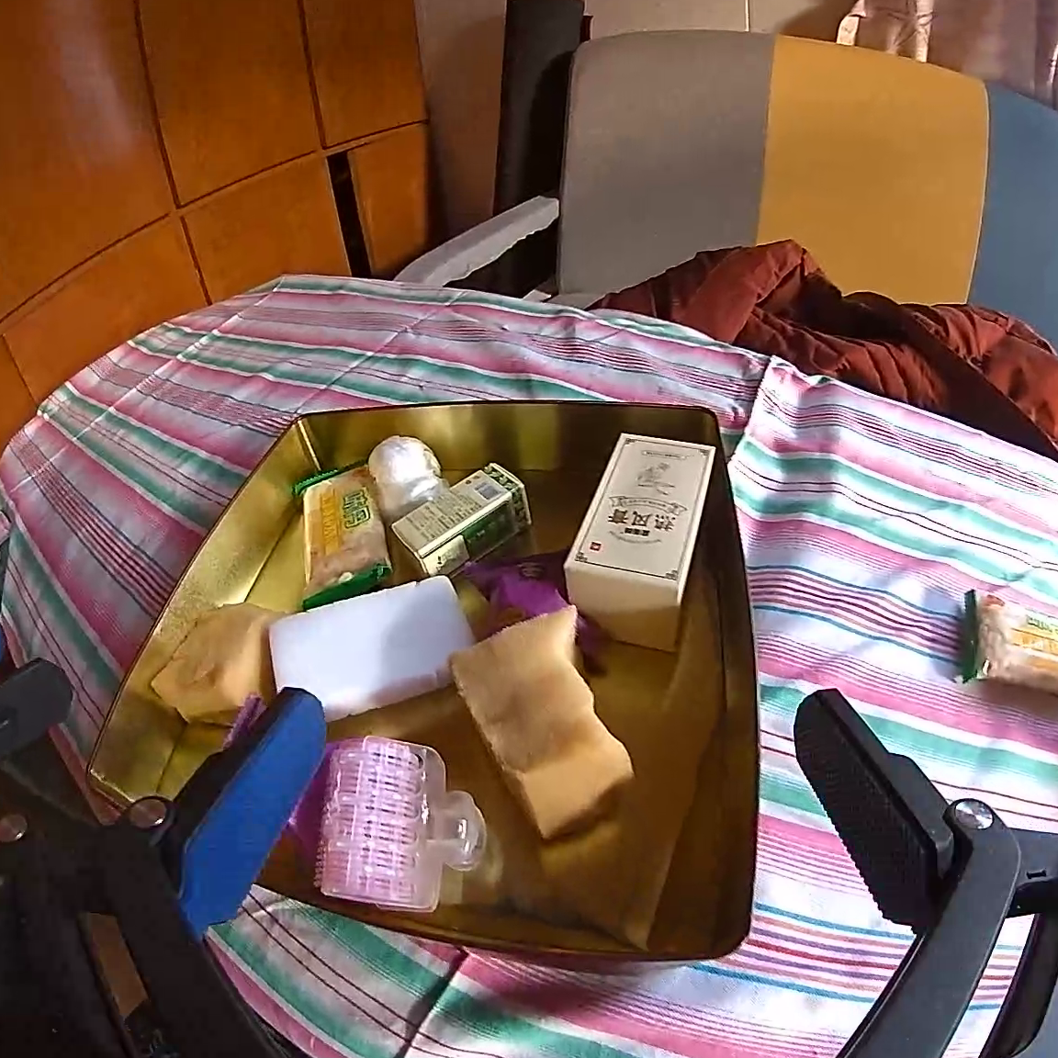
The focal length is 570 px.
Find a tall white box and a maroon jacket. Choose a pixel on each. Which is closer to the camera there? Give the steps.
Tall white box: at (639, 534), depth ≈ 25.0 cm
Maroon jacket: at (882, 333), depth ≈ 49.7 cm
Comparison: 25.0 < 49.7
Answer: tall white box
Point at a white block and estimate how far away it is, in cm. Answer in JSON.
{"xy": [374, 645], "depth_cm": 24.7}
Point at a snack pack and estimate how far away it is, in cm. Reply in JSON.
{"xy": [1029, 645], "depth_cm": 22.3}
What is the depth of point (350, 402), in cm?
45.3
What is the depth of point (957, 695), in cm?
23.0
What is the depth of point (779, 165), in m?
0.74
